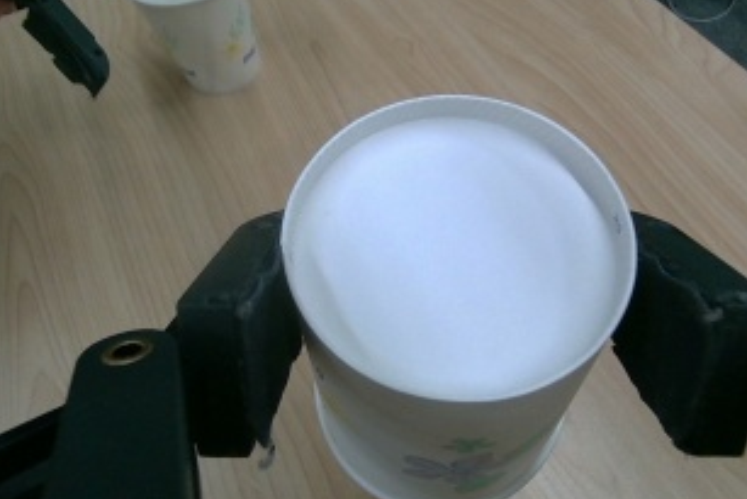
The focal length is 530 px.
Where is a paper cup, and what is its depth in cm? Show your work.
Location: (456, 239)
Edge pixels: (308, 335), (633, 261)
Size in pixels = √((633 - 308)² + (335 - 261)²) = 333 px
Physical size ≈ 4.7 cm
Depth = focal length · physical size / size in pixels = 530 · 4.7 / 333 = 7.5 cm
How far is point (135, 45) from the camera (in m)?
0.401
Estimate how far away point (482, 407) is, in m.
0.067
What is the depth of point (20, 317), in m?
0.289
